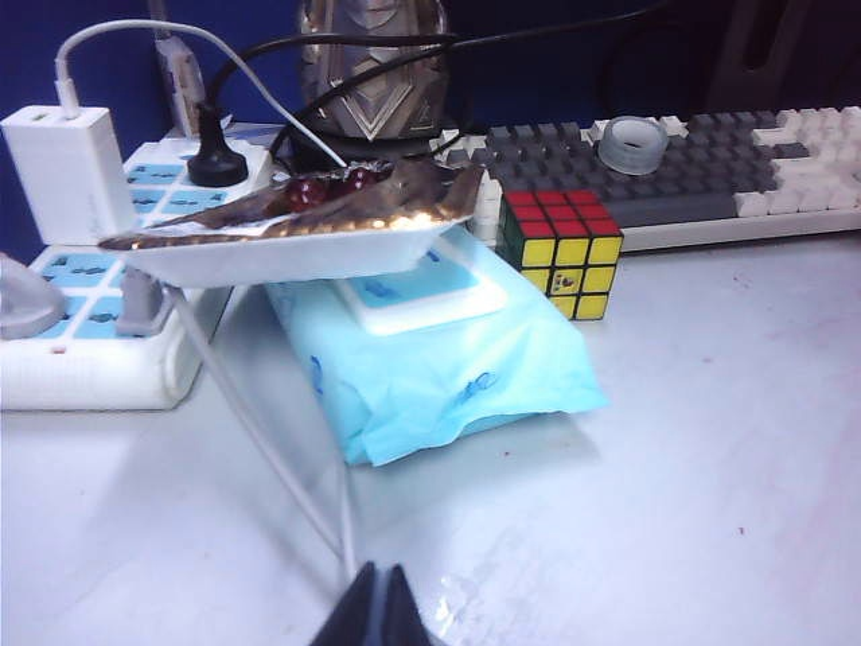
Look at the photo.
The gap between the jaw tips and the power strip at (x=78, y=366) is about 23 cm.
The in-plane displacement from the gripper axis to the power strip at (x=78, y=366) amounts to 15 cm left and 7 cm down.
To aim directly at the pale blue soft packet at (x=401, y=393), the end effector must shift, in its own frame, down.
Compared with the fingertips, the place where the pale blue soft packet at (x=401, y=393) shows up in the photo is higher.
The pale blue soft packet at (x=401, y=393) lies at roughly 24 cm from the camera.
